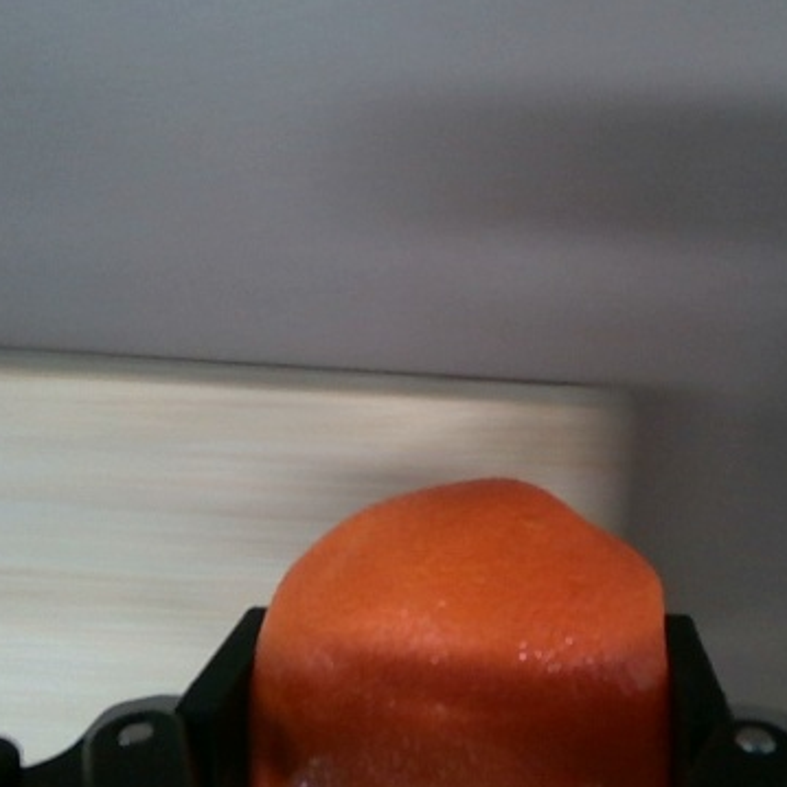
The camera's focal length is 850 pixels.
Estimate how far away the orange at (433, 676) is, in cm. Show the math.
True size ~ 6.3 cm
Endpoints: (255, 676), (667, 676)
Size in pixels = 667 - 255 = 412 px
Distance from the camera = focal length * true size / size in pixels = 850 * 6.3 / 412 = 13.0 cm
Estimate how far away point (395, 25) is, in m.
0.200
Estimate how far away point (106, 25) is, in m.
0.199
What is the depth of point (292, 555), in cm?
23.0
